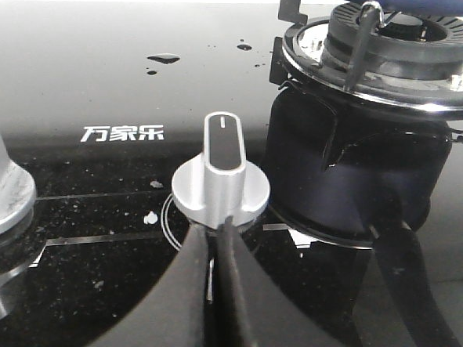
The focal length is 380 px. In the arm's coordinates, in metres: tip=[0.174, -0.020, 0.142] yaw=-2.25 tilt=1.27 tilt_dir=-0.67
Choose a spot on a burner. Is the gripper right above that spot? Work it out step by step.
Burner: at (388, 45)
Going straight down, the gripper lands at: (210, 318)
Error right in the picture ≈ 0.121 m
Error up in the picture ≈ 0.178 m
Picture right, in the arm's axes = (cos(yaw), sin(yaw)) = (cos(-2.25), sin(-2.25)) = (-0.628, -0.778)
Picture up, in the arm's axes = (-sin(yaw), cos(yaw)) = (0.778, -0.628)
Move = error right × picture right + error up × picture up = 0.121 × (-0.628, -0.778) + 0.178 × (0.778, -0.628) = (0.062, -0.206) m
Goal = tip + move = (0.174, -0.020) + (0.062, -0.206) = (0.236, -0.226) m
Distance to move = √(0.062² + (-0.206)²) = 0.215 m
Lined up (within 0.02 m)? 0.215 ≥ 0.02, so no
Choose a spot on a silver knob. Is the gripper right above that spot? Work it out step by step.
Silver knob: at (220, 178)
Going straight down, the gripper lands at: (210, 318)
Error right in the picture ≈ 0.003 m
Error up in the picture ≈ 0.031 m
Picture right, in the arm's axes = (cos(yaw), sin(yaw)) = (cos(-2.25), sin(-2.25)) = (-0.628, -0.778)
Picture up, in the arm's axes = (-sin(yaw), cos(yaw)) = (0.778, -0.628)
Move = error right × picture right + error up × picture up = 0.003 × (-0.628, -0.778) + 0.031 × (0.778, -0.628) = (0.022, -0.022) m
Goal = tip + move = (0.174, -0.020) + (0.022, -0.022) = (0.196, -0.042) m
Distance to move = √(0.022² + (-0.022)²) = 0.031 m
Lined up (within 0.02 m)? 0.031 ≥ 0.02, so no
